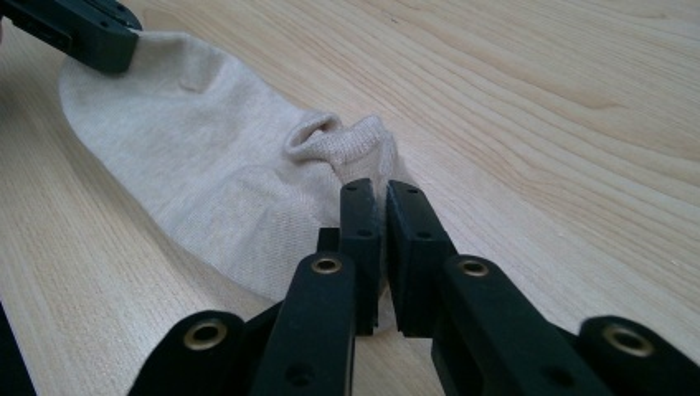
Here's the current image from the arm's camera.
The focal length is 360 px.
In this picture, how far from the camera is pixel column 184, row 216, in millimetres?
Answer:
134 mm
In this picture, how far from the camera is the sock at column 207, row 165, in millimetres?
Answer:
158 mm
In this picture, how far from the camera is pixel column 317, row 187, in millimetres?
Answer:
123 mm
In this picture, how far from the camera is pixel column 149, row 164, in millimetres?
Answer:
153 mm
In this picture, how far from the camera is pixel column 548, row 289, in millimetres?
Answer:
131 mm
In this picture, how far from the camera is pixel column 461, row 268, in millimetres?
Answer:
71 mm
